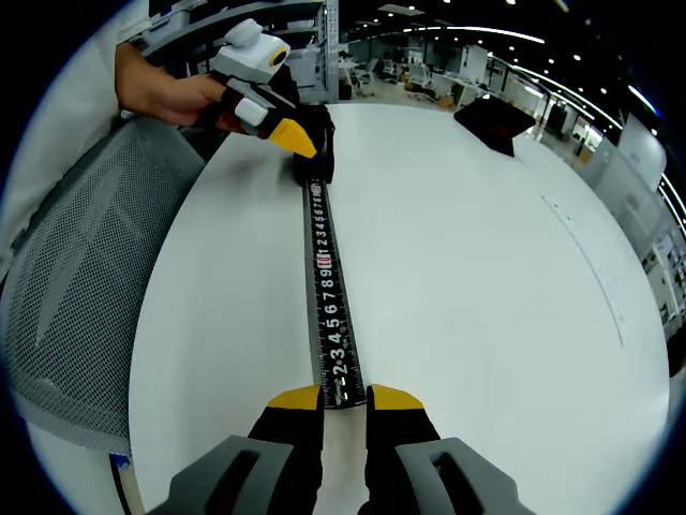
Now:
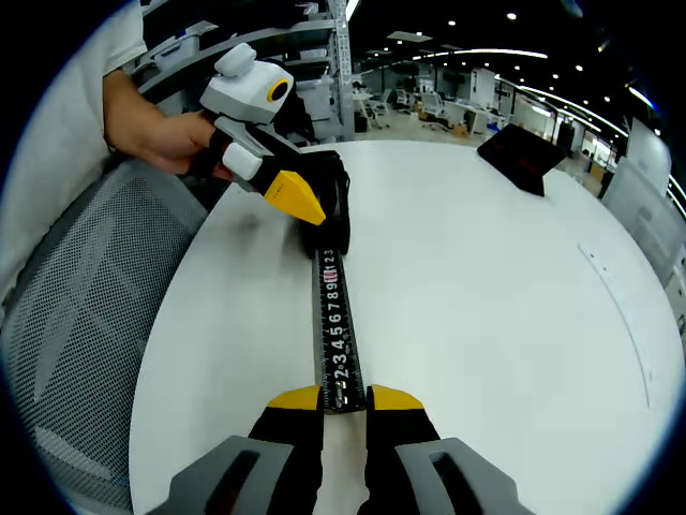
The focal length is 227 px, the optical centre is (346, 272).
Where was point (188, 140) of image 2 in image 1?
[200, 95]
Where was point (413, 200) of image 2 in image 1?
[389, 148]
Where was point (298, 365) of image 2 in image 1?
[293, 258]
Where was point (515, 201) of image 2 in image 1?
[484, 157]
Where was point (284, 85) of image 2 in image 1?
[283, 53]
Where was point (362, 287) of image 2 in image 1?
[344, 204]
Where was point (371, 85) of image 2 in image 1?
[357, 54]
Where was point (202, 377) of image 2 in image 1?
[208, 279]
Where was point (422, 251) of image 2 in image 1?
[395, 183]
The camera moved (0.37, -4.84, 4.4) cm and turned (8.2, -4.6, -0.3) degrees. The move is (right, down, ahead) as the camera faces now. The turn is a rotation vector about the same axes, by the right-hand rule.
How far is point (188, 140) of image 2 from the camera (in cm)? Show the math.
Match in image 1: (200, 95)
Lens distortion: too large to triangulate
Depth ≈ 15.0 cm
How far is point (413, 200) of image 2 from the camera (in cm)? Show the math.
Match in image 1: (389, 148)
Lens distortion: too large to triangulate
Depth ≈ 28.4 cm
